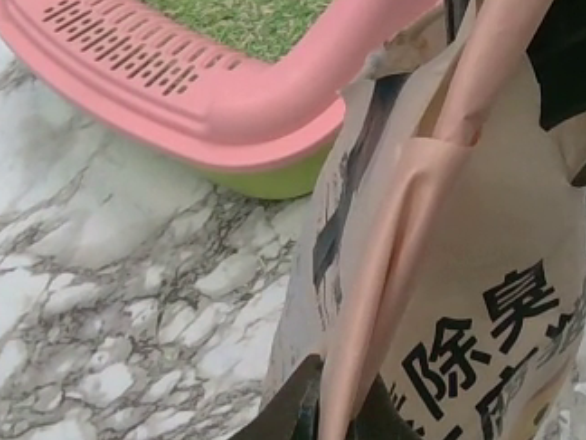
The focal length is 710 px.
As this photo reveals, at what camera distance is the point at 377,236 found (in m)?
0.115

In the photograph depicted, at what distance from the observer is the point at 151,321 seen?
1.413 feet

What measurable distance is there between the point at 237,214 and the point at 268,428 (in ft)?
1.182

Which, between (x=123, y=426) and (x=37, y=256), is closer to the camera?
(x=123, y=426)

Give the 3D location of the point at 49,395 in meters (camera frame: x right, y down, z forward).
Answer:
(-0.141, 0.103, 0.421)

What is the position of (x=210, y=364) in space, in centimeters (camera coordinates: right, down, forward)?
(-4.7, 8.3, 40.7)

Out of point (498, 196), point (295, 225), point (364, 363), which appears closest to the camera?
point (364, 363)

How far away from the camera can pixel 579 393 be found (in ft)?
1.145

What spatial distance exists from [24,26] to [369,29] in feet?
0.699

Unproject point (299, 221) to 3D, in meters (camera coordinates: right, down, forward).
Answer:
(0.005, 0.002, 0.441)

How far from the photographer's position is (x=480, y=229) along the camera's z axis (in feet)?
0.509

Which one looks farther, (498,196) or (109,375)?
(109,375)

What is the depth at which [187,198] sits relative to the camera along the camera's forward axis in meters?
0.472

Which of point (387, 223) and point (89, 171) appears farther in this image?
point (89, 171)

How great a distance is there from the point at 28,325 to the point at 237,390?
0.477ft

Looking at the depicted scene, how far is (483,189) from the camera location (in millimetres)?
153

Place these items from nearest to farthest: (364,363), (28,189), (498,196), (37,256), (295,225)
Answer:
(364,363) < (498,196) < (295,225) < (37,256) < (28,189)

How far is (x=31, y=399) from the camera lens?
0.423 meters

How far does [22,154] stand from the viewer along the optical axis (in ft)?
1.723

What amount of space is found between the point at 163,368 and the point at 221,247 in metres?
0.082

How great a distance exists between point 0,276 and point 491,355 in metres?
0.382

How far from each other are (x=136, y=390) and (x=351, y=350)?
1.072 ft

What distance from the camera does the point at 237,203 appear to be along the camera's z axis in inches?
18.14
